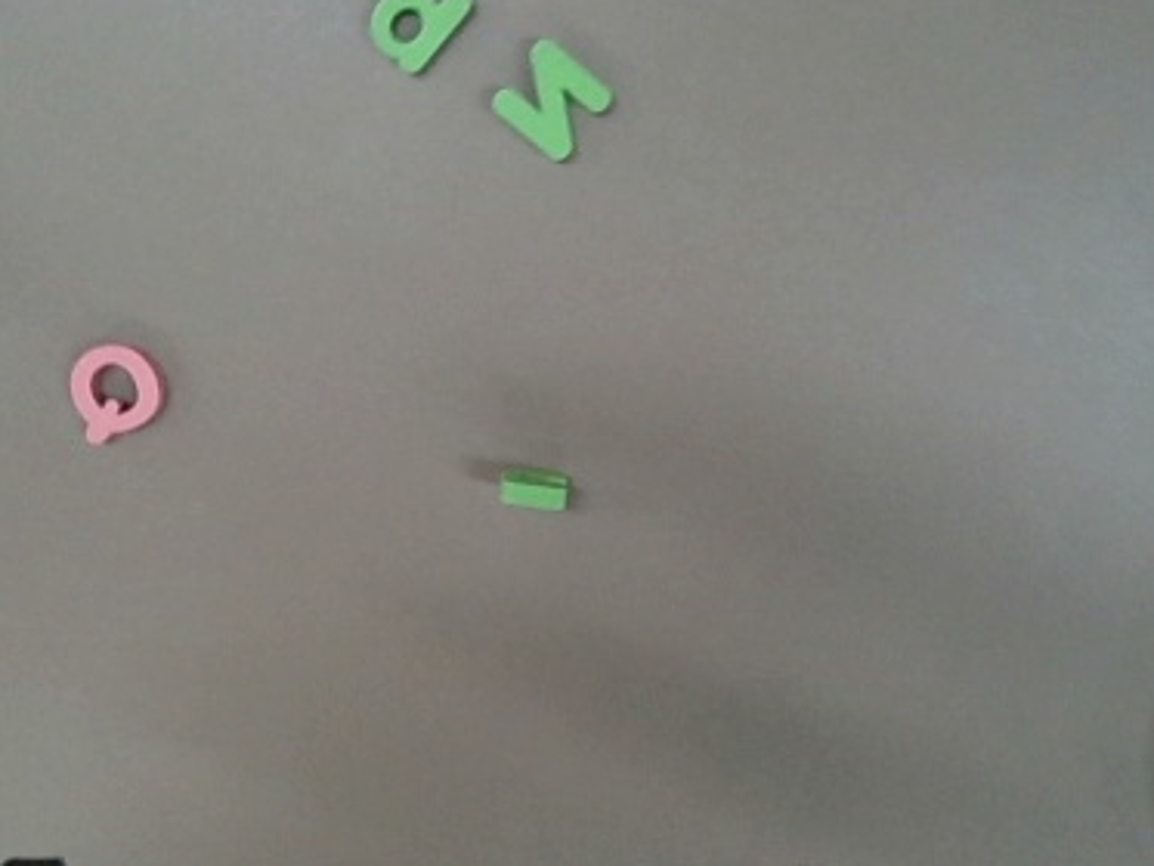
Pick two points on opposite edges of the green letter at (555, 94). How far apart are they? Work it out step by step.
Real size ~ 3.1 cm
Opposite edges: (522, 137), (580, 64)
Size in pixels = sqrt((580 - 522)**2 + (137 - 64)**2) = 93 px
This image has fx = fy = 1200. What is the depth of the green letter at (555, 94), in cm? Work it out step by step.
Depth = focal length * real size / size in pixels = 1200 * 3.1 / 93 = 40.0 cm
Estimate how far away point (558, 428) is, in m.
0.45
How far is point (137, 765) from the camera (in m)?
0.48
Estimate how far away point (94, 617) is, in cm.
46.7
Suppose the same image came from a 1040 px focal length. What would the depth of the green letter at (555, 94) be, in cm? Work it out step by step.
Depth = focal length * real size / size in pixels = 1040 * 3.1 / 93 = 34.7 cm
